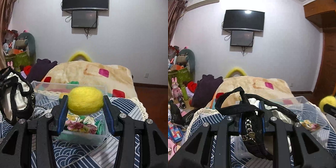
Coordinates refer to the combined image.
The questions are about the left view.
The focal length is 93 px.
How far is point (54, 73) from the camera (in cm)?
70.4
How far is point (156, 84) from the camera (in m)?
1.529
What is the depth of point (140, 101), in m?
1.252
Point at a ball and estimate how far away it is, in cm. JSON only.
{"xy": [85, 102], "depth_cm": 9.4}
